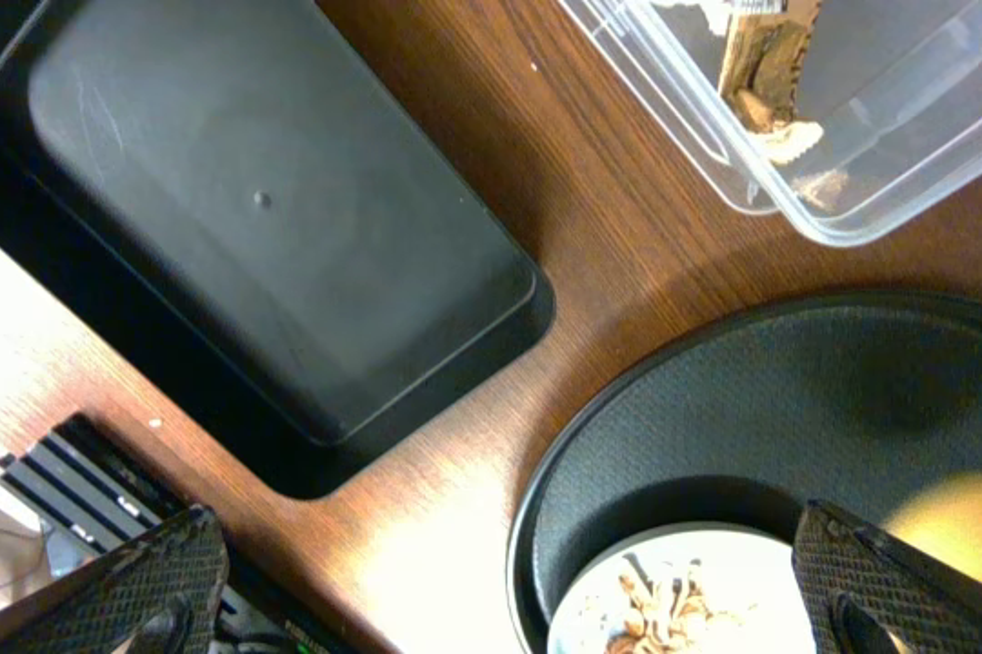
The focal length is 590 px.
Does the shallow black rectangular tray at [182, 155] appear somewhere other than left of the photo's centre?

no

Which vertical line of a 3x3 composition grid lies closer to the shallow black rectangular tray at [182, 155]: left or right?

left

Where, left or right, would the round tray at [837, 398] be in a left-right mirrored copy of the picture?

left

